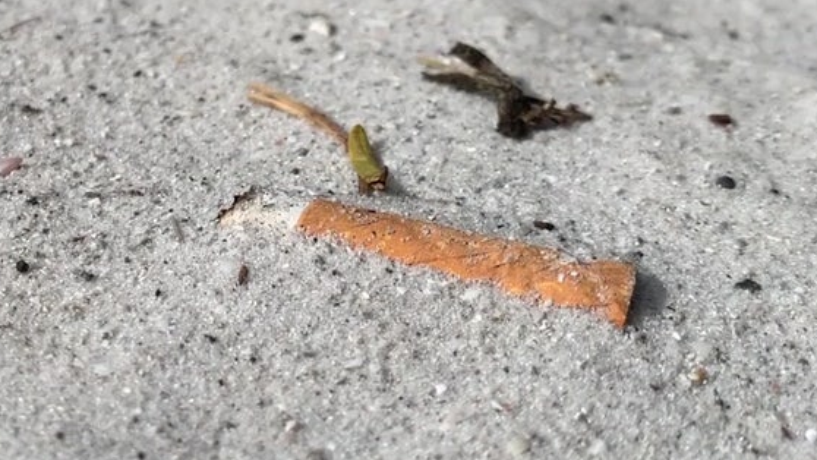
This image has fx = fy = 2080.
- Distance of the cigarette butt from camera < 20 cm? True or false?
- true
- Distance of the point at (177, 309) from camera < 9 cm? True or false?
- false
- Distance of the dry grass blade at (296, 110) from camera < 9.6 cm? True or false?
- false
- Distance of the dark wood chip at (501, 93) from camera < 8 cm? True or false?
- false
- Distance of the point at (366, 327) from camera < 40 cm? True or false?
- true
